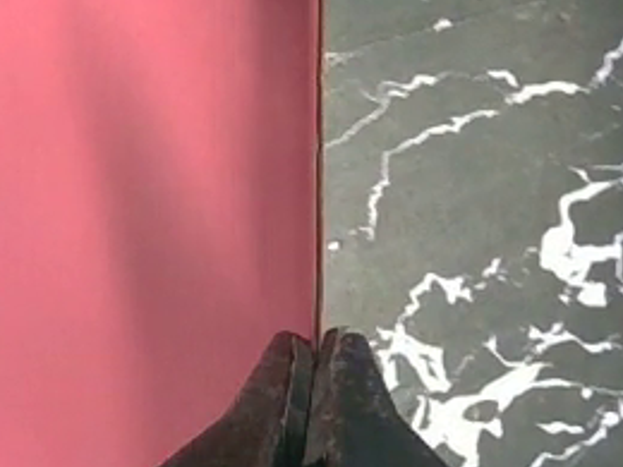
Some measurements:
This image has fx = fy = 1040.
which nearer pixel 39,298 vs pixel 492,283: pixel 39,298
camera-to-pixel 132,187 distance: 20 centimeters
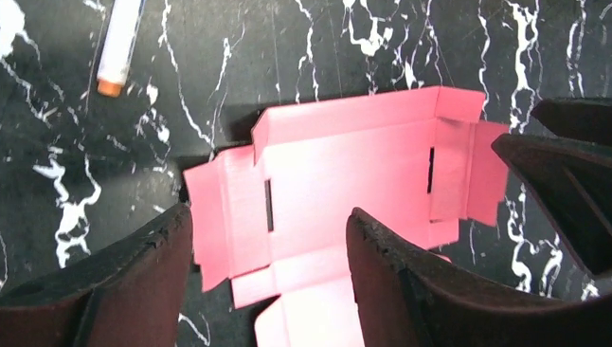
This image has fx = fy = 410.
which nearer pixel 351,151 vs pixel 531,165: pixel 531,165
camera-to-pixel 166,275 distance: 11 centimeters
